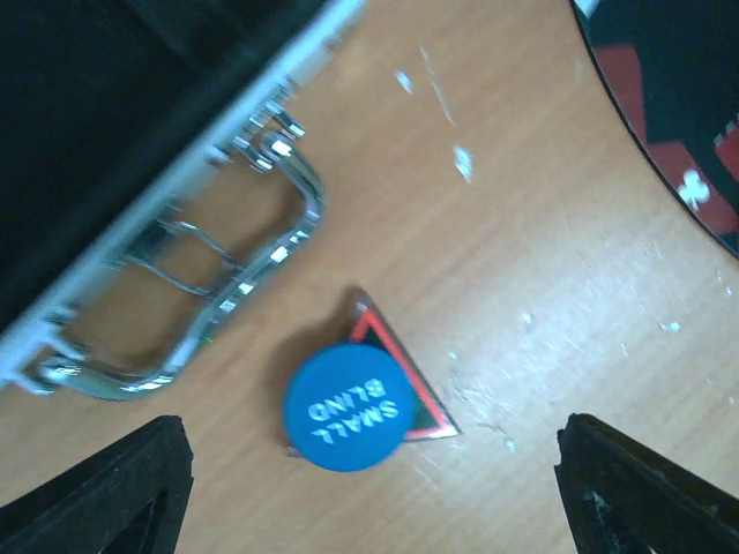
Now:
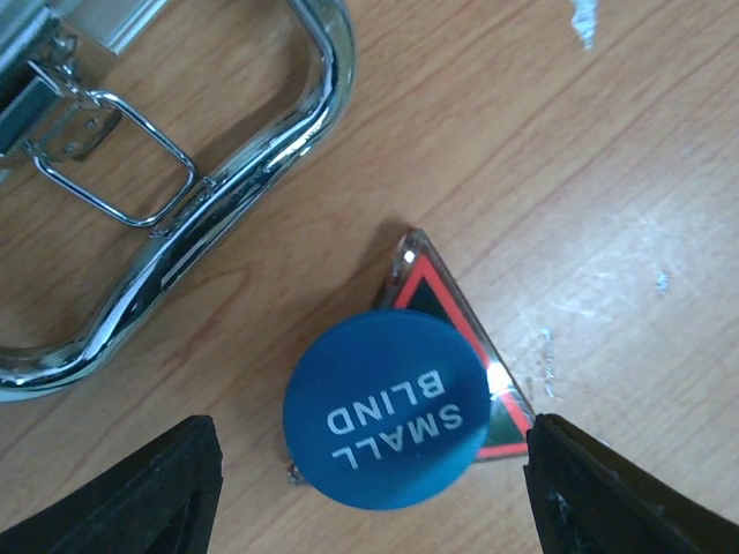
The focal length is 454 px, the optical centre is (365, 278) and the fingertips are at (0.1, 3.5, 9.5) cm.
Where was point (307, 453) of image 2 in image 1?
[297, 432]
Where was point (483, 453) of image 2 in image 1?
[411, 435]
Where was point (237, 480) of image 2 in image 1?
[252, 458]
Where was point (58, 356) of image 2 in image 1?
[150, 373]
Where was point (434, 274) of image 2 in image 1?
[376, 321]
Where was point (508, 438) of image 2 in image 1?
[427, 425]
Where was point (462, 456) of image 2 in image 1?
[396, 435]
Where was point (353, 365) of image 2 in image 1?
[326, 376]
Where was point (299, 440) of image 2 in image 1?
[292, 423]
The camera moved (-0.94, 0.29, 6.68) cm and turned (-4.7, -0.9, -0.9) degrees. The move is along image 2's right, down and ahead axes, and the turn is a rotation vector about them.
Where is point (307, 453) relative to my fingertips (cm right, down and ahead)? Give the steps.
Same point in image 1: (297, 432)
Lens distortion: small
With the camera's turn undone = (297, 432) rotated by (4.7, 0.9, 0.9) degrees = (304, 390)
Parallax in y = 390 - 453 = -63 px
Pixels from centre = 390 - 278 = 112 px
Depth = (focal length * move down - pixels from centre * move ahead) / parallax = (454 * 0.29 - 112 * 6.68) / (-63) = (131.66 - 748.16) / (-63) = -616.5 / (-63) = 9.8 cm
Right of the camera = (x - centre x) * depth / focal length = (307 - 365) * 9.8 / 454 = -1.3 cm
Down from the camera = (y - centre y) * depth / focal length = (453 - 278) * 9.8 / 454 = 3.8 cm
From the fingertips = (right, down, depth) - fingertips = (-1.3, 3.8, 9.8) - (0.1, 3.5, 9.5) = (-1.4, 0.3, 0.3) cm
If I closed now, would that point be between the fingertips? yes
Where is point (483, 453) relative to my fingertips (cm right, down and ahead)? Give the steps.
Same point in image 1: (411, 435)
Lens distortion: small
With the camera's turn undone = (411, 435) rotated by (4.7, 0.9, 0.9) degrees = (415, 395)
Parallax in x = 415 - 483 = -68 px
Pixels from centre = 415 - 365 = 50 px
Depth = (focal length * move right - pixels from centre * move ahead) / parallax = (454 * (-0.94) - 50 * 6.68) / (-68) = (-426.76 - 334) / (-68) = -760.76 / (-68) = 11.2 cm
Right of the camera = (x - centre x) * depth / focal length = (483 - 365) * 11.2 / 454 = 2.9 cm
Down from the camera = (y - centre y) * depth / focal length = (453 - 278) * 11.2 / 454 = 4.3 cm
From the fingertips = (right, down, depth) - fingertips = (2.9, 4.3, 11.2) - (0.1, 3.5, 9.5) = (2.8, 0.8, 1.7) cm
If I closed now, would that point be between the fingertips? maybe
